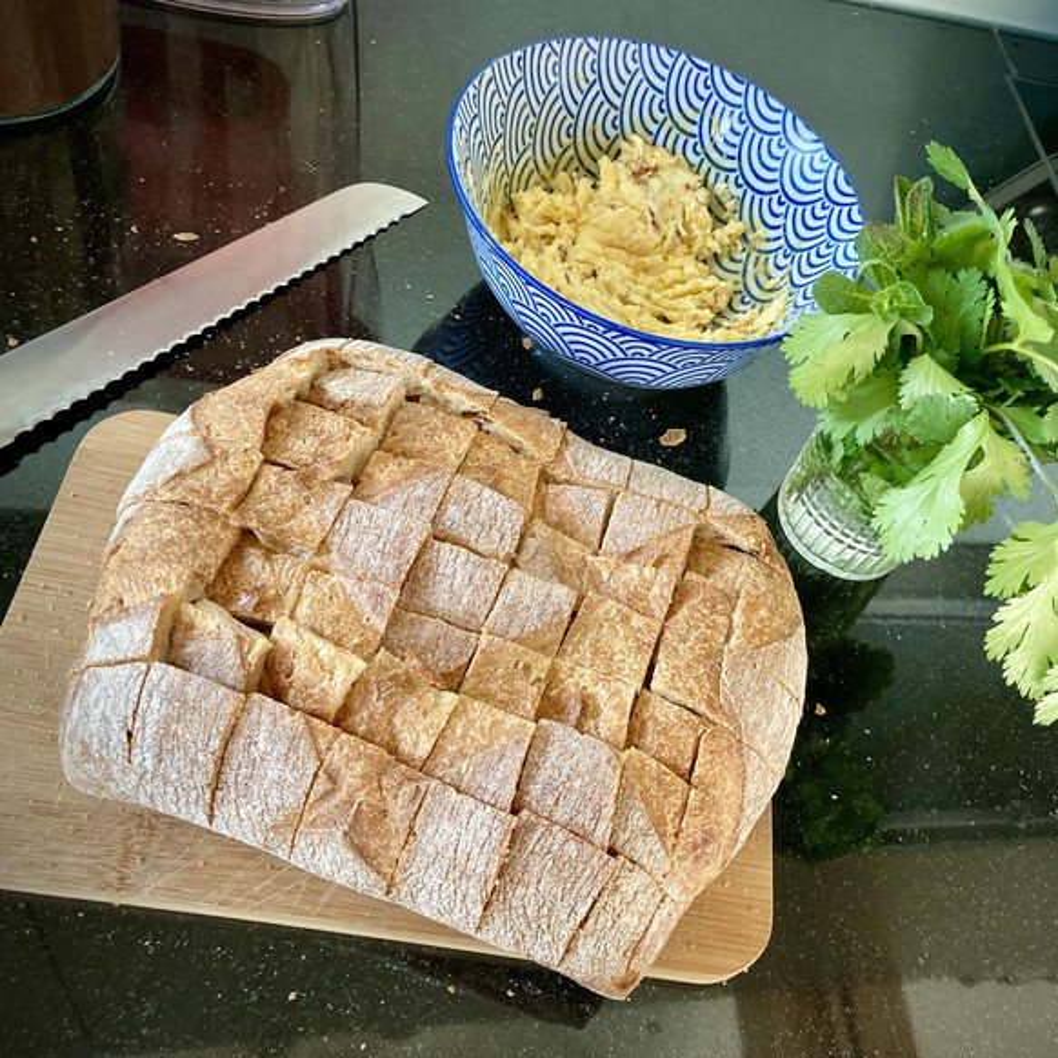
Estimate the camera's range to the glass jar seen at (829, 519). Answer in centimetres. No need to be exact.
53 centimetres.
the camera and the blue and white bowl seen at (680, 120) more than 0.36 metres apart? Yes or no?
Yes.
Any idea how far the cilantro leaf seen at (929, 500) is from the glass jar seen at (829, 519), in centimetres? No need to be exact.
10 centimetres.
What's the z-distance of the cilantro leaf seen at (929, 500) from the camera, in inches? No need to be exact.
17 inches.
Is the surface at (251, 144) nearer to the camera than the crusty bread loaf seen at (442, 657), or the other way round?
The crusty bread loaf seen at (442, 657).
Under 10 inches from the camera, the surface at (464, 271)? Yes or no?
No.
